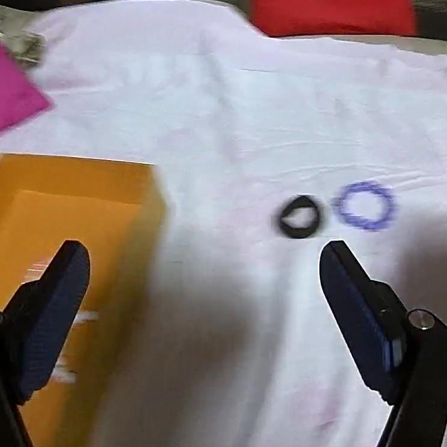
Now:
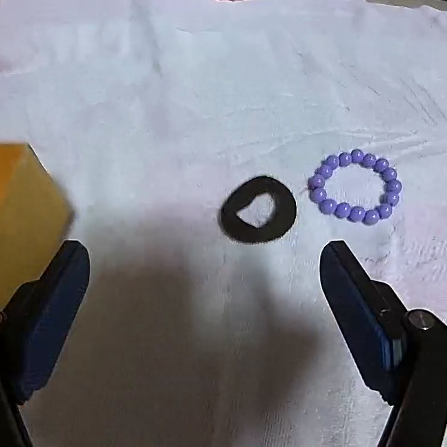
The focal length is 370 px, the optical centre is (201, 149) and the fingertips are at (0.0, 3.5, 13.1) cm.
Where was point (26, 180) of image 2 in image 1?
[152, 193]
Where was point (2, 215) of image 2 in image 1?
[137, 221]
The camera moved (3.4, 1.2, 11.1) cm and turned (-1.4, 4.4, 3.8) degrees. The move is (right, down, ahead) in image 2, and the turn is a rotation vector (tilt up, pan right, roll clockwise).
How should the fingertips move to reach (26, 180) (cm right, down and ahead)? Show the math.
Match in image 1: (152, 193)
Lens distortion: too large to triangulate
Depth ≈ 18.7 cm
Right of the camera ≈ -9.7 cm
Down from the camera ≈ 1.7 cm
Offset = (right, down, depth) - fingertips = (-9.7, 1.7, 18.7) - (0.0, 3.5, 13.1) = (-9.7, -1.8, 5.6) cm
If I closed now, would that point be between the fingertips? no
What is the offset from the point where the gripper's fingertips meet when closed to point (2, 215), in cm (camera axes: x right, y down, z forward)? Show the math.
Match in image 1: (137, 221)
Lens distortion: too large to triangulate
Depth ≈ 16.5 cm
Right of the camera ≈ -10.1 cm
Down from the camera ≈ 3.3 cm
Offset = (right, down, depth) - fingertips = (-10.1, 3.3, 16.5) - (0.0, 3.5, 13.1) = (-10.1, -0.2, 3.4) cm
If I closed now, would that point be between the fingertips? no
